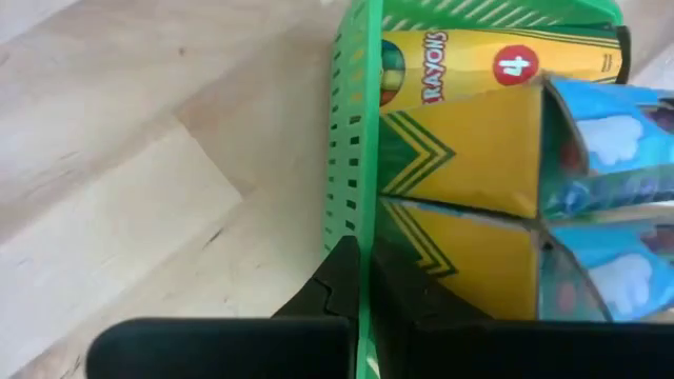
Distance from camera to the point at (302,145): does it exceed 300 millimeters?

No.

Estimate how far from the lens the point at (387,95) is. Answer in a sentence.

The point at (387,95) sits about 122 millimeters away.

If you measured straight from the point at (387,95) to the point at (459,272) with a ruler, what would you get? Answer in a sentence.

The distance is about 68 millimeters.

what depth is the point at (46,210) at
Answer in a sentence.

It's roughly 127 millimeters from the lens.

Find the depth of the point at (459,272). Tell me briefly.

Around 83 millimeters.

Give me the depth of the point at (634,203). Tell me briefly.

77 millimeters from the camera.

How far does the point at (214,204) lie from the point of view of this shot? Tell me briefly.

Depth: 146 millimeters.

